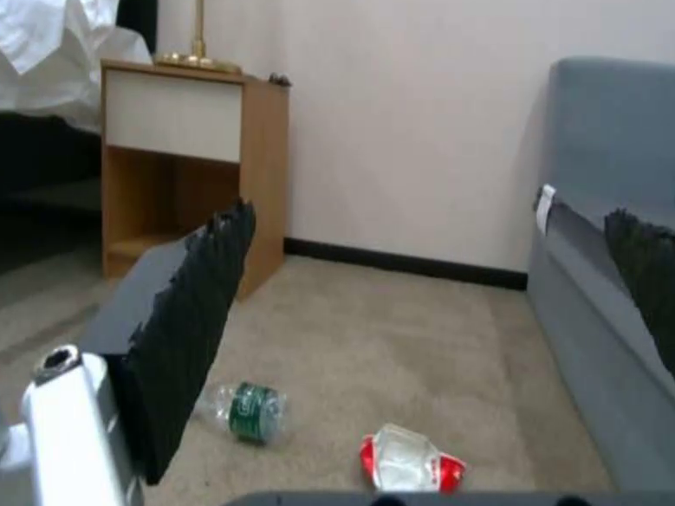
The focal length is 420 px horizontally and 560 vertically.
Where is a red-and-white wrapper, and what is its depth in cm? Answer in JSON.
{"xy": [402, 463], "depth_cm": 64.7}
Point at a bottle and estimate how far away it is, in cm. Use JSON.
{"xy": [249, 411], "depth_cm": 66.4}
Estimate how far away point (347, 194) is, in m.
1.466
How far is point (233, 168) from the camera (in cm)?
141.4
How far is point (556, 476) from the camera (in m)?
0.696
